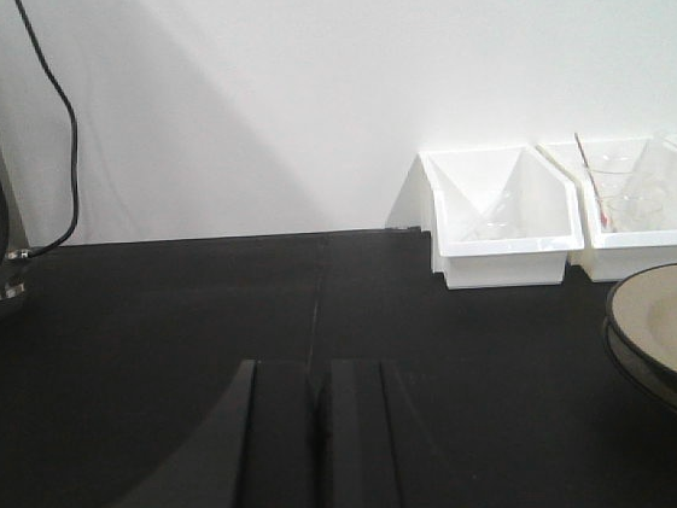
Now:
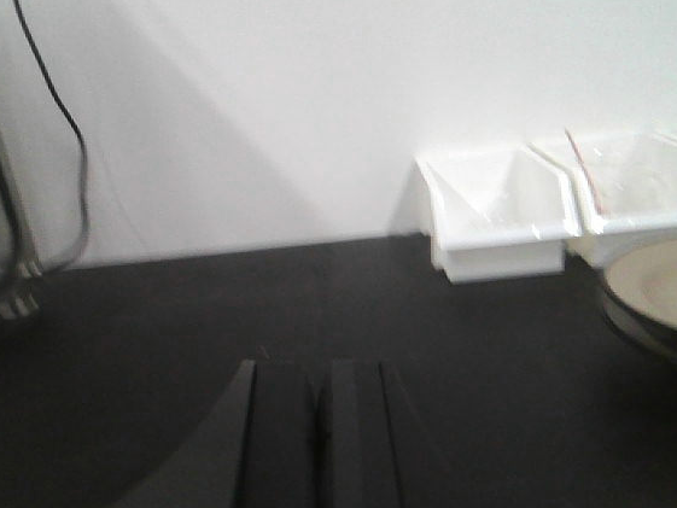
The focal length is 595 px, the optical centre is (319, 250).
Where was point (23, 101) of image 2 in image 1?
[12, 70]
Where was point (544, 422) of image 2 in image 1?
[540, 456]
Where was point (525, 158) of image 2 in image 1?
[531, 159]
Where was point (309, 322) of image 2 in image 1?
[304, 324]
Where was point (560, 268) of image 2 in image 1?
[560, 278]
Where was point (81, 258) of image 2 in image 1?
[69, 234]
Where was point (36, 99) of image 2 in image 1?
[26, 68]
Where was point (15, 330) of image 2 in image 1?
[0, 312]
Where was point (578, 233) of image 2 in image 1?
[581, 246]
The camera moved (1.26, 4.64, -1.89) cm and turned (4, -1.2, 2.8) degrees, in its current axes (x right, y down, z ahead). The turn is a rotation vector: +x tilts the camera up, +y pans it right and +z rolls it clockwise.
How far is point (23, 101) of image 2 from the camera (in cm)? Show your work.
Same point in image 1: (12, 70)
Lens distortion: small
Corrected for the turn = (12, 70) rotated by (-4, 1.2, -2.8) degrees = (26, 130)
Disparity in y = 130 - 101 = 29 px
Pixels from centre = 130 - 250 = -120 px
Depth = (focal length * move down - pixels from centre * move ahead) / disparity = (595 * 4.64 - (-120) * (-1.89)) / 29 = (2760.8 - 226.8) / 29 = 2534 / 29 = 87.4 cm
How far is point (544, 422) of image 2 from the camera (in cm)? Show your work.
Same point in image 1: (540, 456)
Lens distortion: small
Corrected for the turn = (540, 456) rotated by (-4, 1.2, -2.8) degrees = (572, 494)
Disparity in y = 494 - 422 = 72 px
Pixels from centre = 494 - 250 = 244 px
Depth = (focal length * move down - pixels from centre * move ahead) / disparity = (595 * 4.64 - 244 * (-1.89)) / 72 = (2760.8 - (-461.16)) / 72 = 3221.96 / 72 = 44.7 cm
